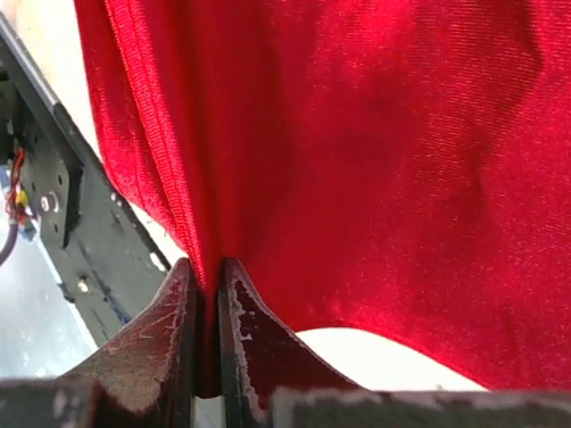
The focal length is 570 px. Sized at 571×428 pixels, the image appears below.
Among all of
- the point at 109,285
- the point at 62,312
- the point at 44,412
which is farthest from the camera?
the point at 62,312

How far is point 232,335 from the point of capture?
9.4 centimetres

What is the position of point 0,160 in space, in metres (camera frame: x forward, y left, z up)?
(0.363, 0.190, 0.035)

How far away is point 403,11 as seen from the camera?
0.13m

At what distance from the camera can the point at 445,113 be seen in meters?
0.13

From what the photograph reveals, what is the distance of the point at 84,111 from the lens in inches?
11.78

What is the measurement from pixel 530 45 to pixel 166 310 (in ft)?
0.29

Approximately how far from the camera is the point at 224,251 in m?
0.14

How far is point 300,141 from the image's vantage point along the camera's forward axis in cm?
14.9

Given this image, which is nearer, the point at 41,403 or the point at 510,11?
the point at 41,403

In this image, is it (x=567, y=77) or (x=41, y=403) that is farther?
(x=567, y=77)

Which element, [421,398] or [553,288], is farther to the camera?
[553,288]

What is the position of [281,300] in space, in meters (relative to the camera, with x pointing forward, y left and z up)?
(0.159, 0.002, -0.024)

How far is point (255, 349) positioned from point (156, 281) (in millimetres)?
195

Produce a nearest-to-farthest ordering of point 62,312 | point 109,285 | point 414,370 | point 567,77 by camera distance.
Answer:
point 567,77 < point 414,370 < point 109,285 < point 62,312

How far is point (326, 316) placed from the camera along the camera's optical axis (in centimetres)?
16.6

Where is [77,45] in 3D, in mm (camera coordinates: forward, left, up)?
(285, 108, 87)

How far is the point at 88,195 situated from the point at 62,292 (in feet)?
0.29

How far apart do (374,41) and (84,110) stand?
208 mm

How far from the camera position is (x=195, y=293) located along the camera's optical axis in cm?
11.5

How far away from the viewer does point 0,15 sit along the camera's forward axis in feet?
1.22

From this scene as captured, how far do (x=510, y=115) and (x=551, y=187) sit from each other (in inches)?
0.67
